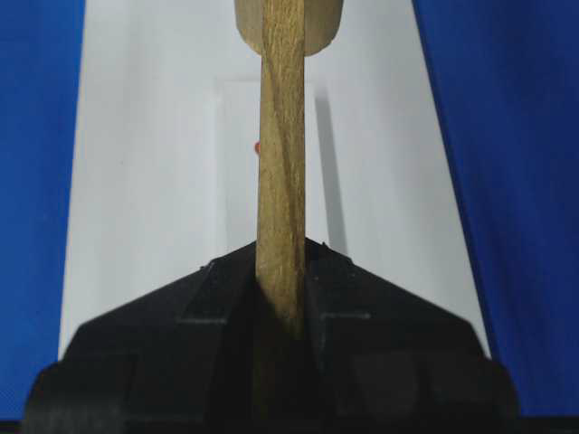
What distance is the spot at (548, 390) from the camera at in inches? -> 12.7 inches
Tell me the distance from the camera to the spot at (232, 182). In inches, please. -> 13.1 inches
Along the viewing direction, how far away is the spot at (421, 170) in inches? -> 14.7 inches
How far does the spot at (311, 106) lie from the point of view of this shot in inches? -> 14.3 inches
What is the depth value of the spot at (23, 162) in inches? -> 13.8 inches
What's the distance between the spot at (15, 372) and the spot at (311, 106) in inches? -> 8.8 inches
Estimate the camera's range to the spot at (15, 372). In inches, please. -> 11.8 inches
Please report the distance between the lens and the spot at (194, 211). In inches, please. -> 13.5 inches
